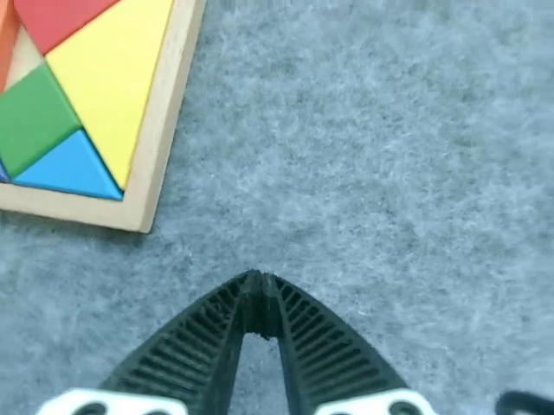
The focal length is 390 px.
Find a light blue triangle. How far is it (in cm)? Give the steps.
Position in the image: (65, 169)
Opposite edges: (66, 191), (76, 131)
Size in the image = sqrt((76 - 66)^2 + (191 - 131)^2) = 61 px
True size ≈ 2.3 cm
Depth = focal length * true size / size in the image = 390 * 2.3 / 61 = 14.7 cm
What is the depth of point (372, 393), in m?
0.079
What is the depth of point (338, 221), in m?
0.141
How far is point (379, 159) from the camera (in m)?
0.142
